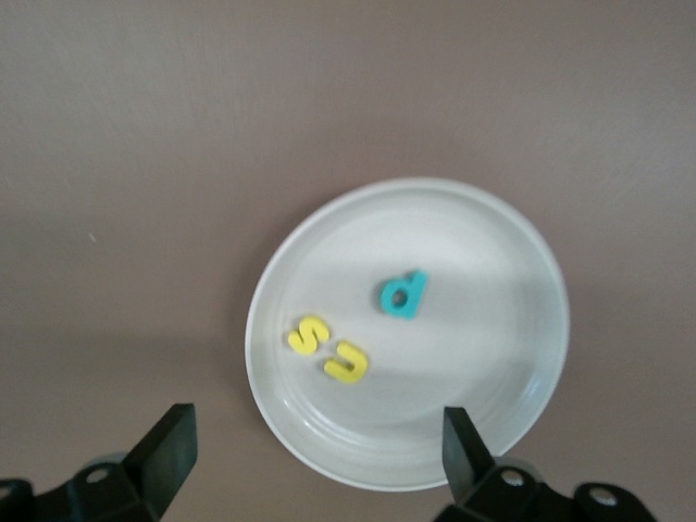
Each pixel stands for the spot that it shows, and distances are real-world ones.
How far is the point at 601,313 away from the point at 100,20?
355 millimetres

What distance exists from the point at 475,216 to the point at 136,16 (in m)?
0.22

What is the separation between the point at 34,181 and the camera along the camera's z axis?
0.24m

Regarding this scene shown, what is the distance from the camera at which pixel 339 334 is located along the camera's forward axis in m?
0.27

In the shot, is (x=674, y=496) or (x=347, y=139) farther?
(x=674, y=496)

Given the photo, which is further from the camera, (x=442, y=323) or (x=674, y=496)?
(x=674, y=496)

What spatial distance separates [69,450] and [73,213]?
157 mm

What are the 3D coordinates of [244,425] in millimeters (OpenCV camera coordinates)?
(-71, 109, 281)

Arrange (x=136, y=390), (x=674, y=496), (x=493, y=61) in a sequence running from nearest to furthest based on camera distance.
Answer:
1. (x=493, y=61)
2. (x=136, y=390)
3. (x=674, y=496)

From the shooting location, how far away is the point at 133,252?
0.830 ft

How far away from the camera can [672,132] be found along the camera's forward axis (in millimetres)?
265

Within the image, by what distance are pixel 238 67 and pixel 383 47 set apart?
0.08 meters

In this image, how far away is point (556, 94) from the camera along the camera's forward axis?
10.03 inches

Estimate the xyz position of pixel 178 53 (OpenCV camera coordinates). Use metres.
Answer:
(-0.096, -0.117, 0.234)

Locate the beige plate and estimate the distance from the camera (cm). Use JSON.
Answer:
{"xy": [477, 326], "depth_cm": 27.6}

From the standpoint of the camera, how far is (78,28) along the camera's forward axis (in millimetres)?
227

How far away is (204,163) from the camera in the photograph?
0.808 feet

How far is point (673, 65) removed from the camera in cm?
25.7
